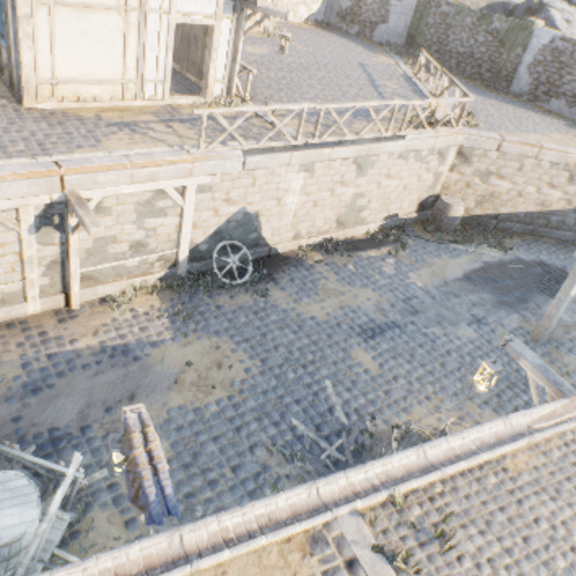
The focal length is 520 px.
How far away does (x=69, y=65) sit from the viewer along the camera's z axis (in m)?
12.2

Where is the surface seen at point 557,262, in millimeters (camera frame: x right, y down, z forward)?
(9468, -954, 18676)

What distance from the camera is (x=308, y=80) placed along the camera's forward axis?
19.4m

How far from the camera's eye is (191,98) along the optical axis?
1470 cm

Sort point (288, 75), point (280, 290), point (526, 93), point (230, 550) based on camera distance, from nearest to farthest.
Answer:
point (230, 550), point (280, 290), point (288, 75), point (526, 93)

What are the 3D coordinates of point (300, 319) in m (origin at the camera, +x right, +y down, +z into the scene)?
(0.28, 0.76, 13.22)

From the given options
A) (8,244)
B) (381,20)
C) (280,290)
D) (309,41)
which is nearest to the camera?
(8,244)

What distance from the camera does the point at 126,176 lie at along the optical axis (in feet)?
35.3

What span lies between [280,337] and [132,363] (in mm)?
3493

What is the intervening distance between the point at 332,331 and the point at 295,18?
23302mm

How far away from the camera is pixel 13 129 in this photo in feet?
36.6

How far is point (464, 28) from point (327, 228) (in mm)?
16349

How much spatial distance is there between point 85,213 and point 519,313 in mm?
12323

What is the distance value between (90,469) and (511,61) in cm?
2459

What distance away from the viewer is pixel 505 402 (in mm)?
12404

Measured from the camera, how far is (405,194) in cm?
1777

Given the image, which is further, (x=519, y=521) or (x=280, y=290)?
(x=280, y=290)

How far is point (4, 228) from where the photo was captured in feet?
32.7

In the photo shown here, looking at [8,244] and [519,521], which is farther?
[8,244]

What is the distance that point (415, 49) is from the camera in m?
27.9

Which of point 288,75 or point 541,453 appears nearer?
point 541,453

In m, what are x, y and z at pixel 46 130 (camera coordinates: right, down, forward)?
(-5.49, -3.58, 11.41)

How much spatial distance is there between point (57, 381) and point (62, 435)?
1.28 m
